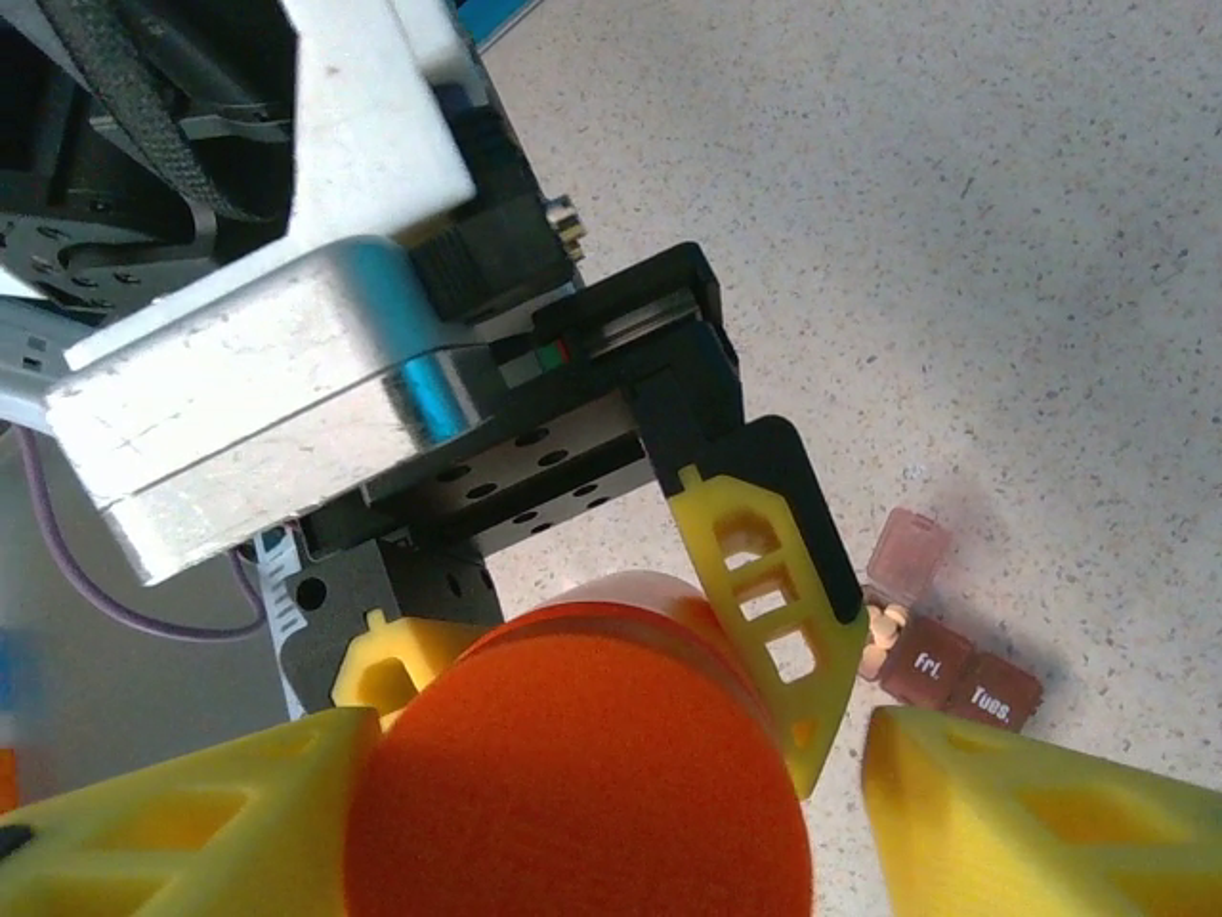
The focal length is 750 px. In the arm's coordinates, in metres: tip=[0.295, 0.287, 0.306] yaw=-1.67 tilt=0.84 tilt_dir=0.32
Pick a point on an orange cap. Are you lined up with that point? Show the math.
Orange cap: pixel (575, 767)
Spot straight below the gripper: (624, 744)
Error right in the picture: about 0.003 m
Error up in the picture: about -0.001 m
Picture right, in the arm's axes = (cos(yaw), sin(yaw)) = (cos(-1.67), sin(-1.67)) = (-0.099, -0.995)
Picture up, in the arm's axes = (-sin(yaw), cos(yaw)) = (0.995, -0.099)
Move = error right * picture right + error up * picture up = 0.003 * (-0.099, -0.995) + (-0.001) * (0.995, -0.099) = (-0.001, -0.003) m
Target = tip + move = (0.295, 0.287) + (-0.001, -0.003) = (0.294, 0.284) m
Length of the move = sqrt((-0.001)^2 + (-0.003)^2) = 0.003 m
Lined up (within 0.02 m)? 0.003 < 0.02, so yes
